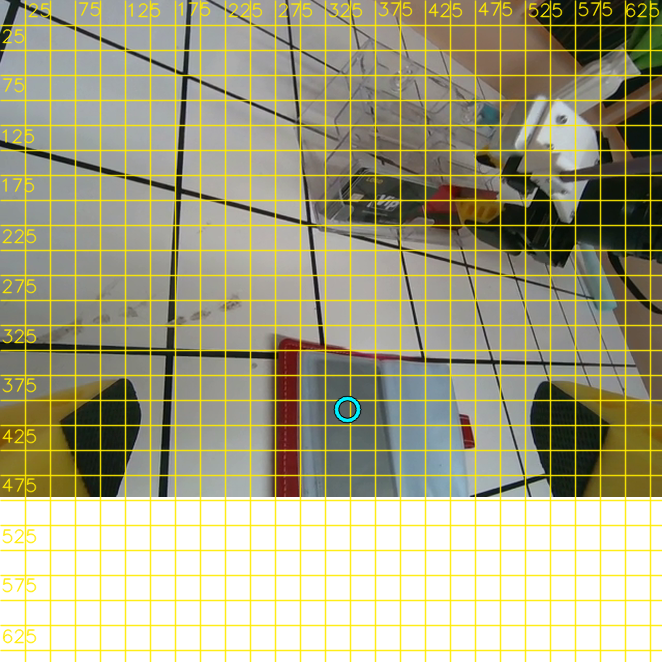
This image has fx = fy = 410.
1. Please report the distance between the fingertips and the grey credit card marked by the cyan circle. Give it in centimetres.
16.9
